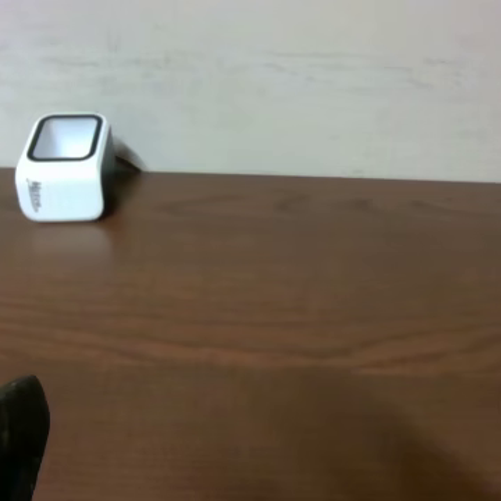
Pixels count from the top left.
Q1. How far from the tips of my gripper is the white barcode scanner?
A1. 17.6in

